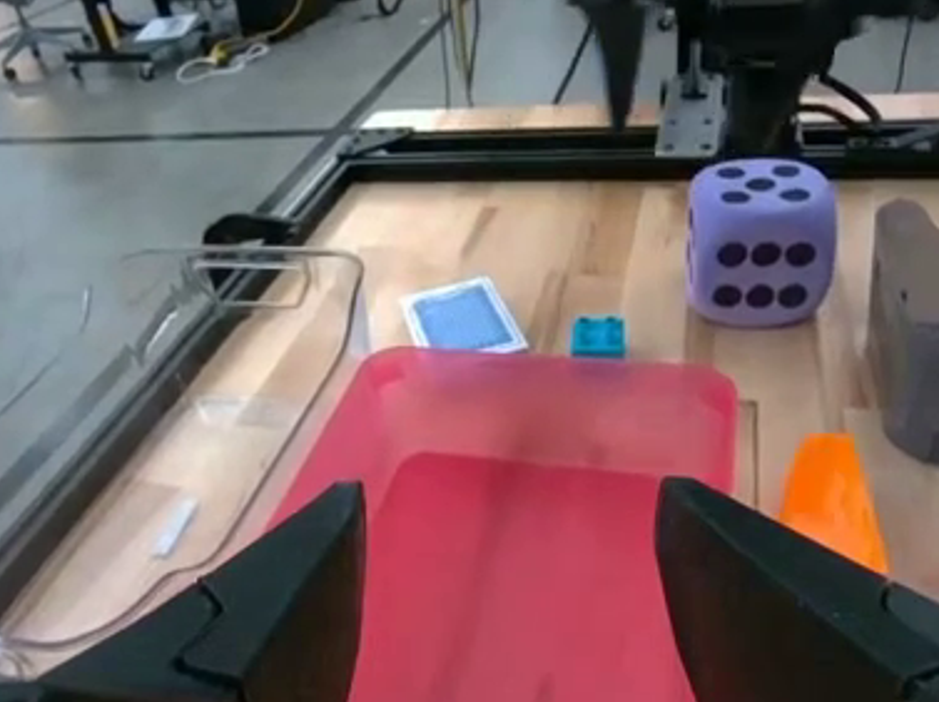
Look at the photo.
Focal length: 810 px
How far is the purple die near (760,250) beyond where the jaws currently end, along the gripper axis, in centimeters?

~36.0 cm

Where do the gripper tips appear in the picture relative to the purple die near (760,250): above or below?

below

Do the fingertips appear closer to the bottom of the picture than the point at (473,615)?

nope

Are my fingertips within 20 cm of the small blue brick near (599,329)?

nope

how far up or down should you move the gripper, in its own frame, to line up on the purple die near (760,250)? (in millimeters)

down 36 mm

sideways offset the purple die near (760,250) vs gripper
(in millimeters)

right 170 mm

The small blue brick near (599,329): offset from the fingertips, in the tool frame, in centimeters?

right 8.3 cm; down 8.8 cm; forward 37.4 cm

